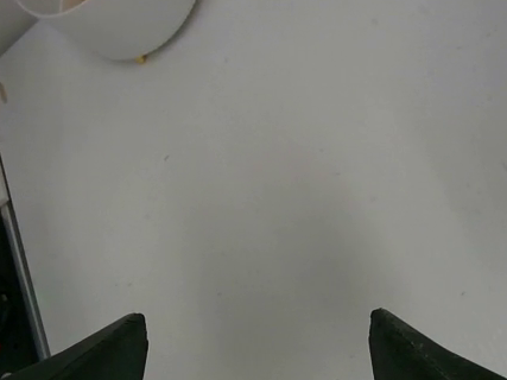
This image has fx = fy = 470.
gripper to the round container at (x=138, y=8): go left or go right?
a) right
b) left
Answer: b
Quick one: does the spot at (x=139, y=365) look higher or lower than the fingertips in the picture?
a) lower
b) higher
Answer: a
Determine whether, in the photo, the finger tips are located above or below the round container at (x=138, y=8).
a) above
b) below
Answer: b
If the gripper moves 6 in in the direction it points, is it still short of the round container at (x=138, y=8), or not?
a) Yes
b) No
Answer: a
